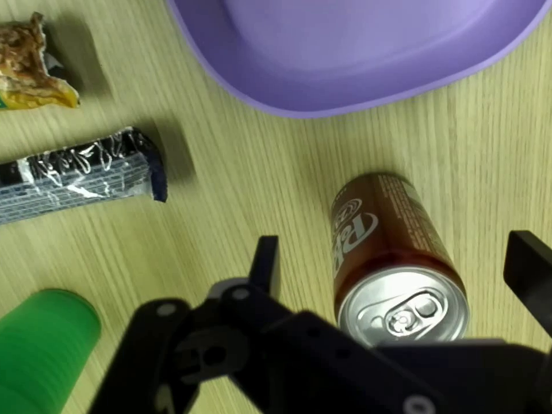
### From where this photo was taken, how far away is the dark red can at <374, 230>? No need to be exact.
approximately 0.20 metres

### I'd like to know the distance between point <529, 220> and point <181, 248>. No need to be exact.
approximately 0.23 metres

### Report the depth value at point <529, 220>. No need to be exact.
approximately 0.26 metres

